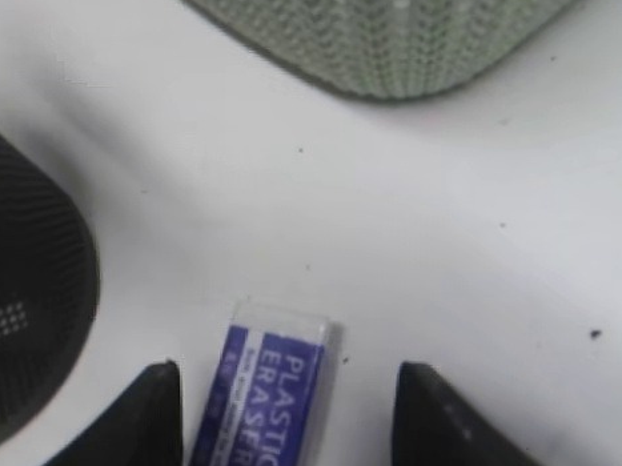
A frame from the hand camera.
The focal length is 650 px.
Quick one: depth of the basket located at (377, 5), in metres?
0.105 m
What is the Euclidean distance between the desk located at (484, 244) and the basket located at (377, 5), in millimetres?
57 mm
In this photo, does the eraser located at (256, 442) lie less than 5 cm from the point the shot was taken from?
no
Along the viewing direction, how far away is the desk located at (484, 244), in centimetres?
13.9 cm
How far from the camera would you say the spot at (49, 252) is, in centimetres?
12.9 cm
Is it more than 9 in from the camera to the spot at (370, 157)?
no
